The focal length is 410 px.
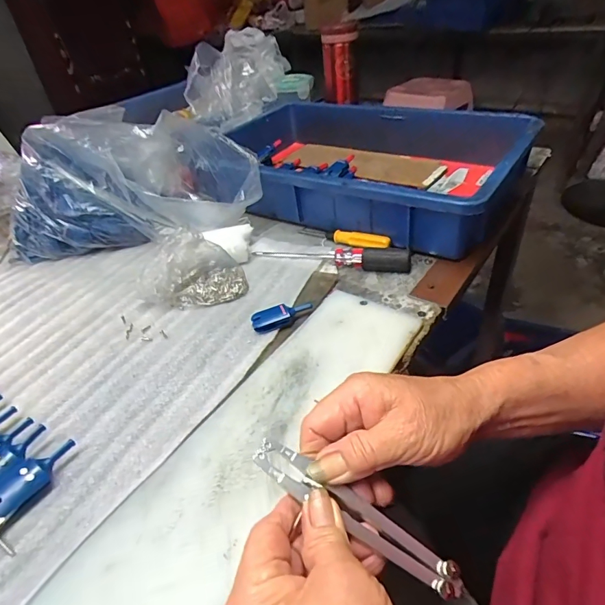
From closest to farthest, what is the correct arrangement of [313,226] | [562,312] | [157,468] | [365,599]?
[365,599] → [157,468] → [313,226] → [562,312]

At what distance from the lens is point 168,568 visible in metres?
0.228

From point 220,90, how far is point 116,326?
1.566ft

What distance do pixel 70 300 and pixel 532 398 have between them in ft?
1.468

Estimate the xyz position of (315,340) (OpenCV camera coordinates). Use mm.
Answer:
(11, 33, 355)

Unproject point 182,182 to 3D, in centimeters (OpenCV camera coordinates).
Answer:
(-16.5, -16.5, 56.3)

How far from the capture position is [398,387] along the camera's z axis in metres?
0.225

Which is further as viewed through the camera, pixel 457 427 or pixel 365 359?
pixel 365 359

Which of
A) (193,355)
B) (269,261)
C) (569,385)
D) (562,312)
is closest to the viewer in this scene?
(569,385)

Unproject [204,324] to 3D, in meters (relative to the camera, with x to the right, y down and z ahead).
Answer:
(-0.095, 0.021, 0.397)

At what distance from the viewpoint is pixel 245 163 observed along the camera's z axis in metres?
0.525

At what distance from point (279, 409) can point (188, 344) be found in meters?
0.120

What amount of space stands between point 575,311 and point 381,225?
1407mm

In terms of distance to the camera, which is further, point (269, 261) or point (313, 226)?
point (313, 226)

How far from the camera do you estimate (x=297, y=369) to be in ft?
1.091

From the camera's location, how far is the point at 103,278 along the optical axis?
18.91 inches

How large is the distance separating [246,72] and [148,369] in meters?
0.596

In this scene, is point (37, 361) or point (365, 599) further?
point (37, 361)

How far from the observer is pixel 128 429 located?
0.309 metres

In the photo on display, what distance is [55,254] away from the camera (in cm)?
52.4

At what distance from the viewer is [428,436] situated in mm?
211

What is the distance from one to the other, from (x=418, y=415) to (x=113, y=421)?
233 millimetres

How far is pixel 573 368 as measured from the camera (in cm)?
25.5
